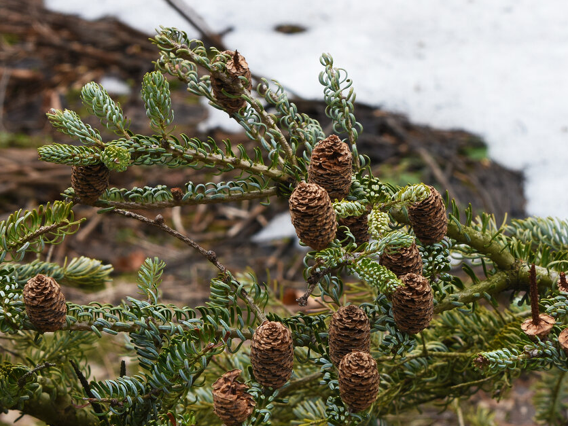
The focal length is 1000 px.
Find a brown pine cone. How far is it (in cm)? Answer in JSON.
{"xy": [312, 216], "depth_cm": 70.8}
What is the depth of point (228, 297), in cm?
76.1
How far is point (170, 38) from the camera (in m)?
0.77
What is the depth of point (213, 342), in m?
0.75
